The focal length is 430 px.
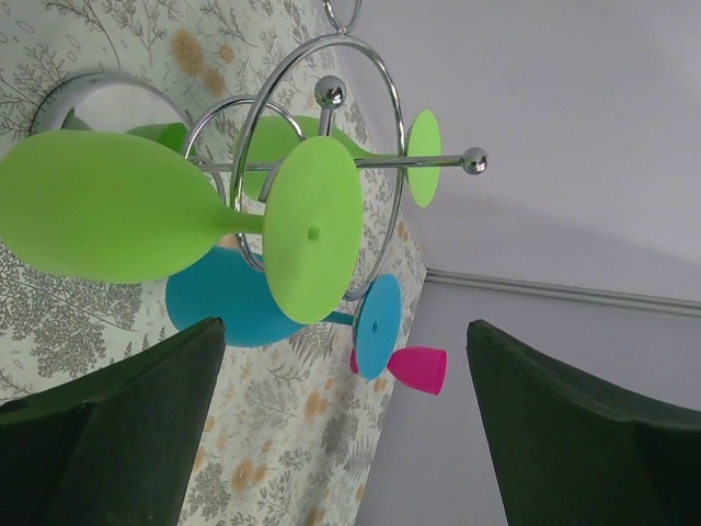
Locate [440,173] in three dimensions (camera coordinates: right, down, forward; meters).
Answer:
(0.174, -0.189, 0.849)

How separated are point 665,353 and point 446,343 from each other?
491mm

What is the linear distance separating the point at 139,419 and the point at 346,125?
677mm

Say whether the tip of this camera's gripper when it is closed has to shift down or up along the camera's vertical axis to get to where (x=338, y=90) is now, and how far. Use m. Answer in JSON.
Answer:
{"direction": "up", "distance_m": 0.093}

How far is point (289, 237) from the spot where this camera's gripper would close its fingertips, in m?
0.036

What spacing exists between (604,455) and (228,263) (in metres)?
0.296

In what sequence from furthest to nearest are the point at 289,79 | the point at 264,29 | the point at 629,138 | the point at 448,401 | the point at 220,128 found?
the point at 448,401 > the point at 629,138 > the point at 289,79 > the point at 264,29 > the point at 220,128

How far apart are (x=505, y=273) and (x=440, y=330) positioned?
0.227m

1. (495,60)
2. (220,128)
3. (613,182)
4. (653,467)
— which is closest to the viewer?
(653,467)

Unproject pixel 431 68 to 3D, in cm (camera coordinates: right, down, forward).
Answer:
(11.9, -30.6, 64.8)

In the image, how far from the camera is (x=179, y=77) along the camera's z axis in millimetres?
409

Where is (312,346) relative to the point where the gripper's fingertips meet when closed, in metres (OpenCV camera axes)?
(-0.062, 0.108, 0.543)

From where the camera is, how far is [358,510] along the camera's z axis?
0.988m

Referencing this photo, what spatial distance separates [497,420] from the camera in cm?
11.5

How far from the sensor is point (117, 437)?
0.081 meters

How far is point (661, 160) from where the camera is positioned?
656 millimetres

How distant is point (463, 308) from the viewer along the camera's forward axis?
1.163 meters

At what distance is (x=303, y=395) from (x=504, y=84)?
0.568 metres

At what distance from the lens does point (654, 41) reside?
0.512 metres

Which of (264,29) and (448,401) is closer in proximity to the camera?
(264,29)

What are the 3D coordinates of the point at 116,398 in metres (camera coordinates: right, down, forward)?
(-0.045, 0.025, 0.080)

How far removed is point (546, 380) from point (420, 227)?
97.5 cm

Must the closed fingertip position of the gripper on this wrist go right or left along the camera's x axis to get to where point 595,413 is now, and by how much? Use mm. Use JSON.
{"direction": "right", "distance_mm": 44}

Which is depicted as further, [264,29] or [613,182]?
[613,182]

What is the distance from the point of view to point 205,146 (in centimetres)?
44.9

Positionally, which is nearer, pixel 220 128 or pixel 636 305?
pixel 220 128

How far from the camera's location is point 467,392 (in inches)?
41.27
